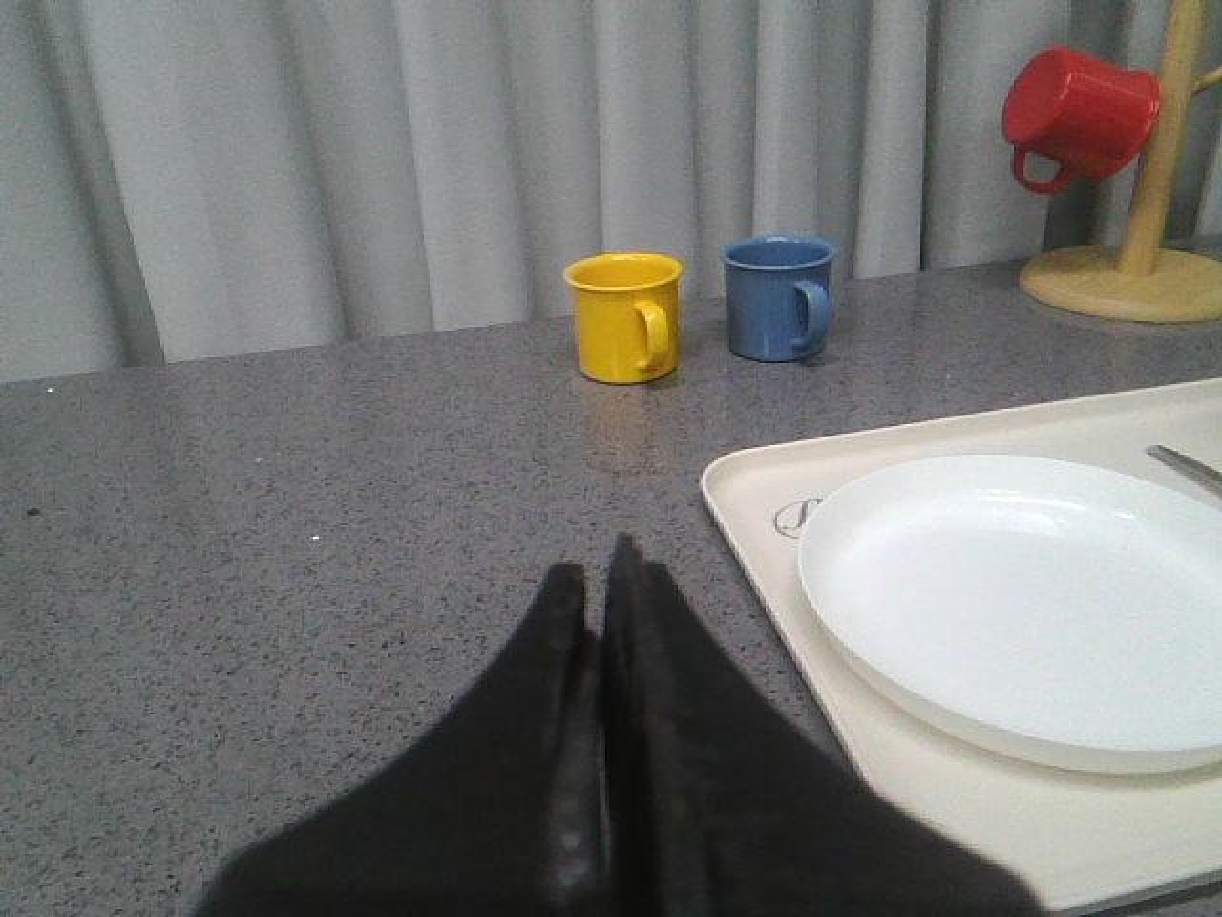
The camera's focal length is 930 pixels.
Q1. For grasp planning: is the width of the red mug located at [1079, 109] less than 20cm?
A1. Yes.

Q2. in the photo, does the round white plate located at [1028, 602] have to go down or up to get to the tray located at [1096, 841]?
A2. Down.

Q3. The red mug located at [1079, 109] won't move. To reach it, does the wooden mug stand located at [1138, 281] go up or down in the image?
A3. Up.

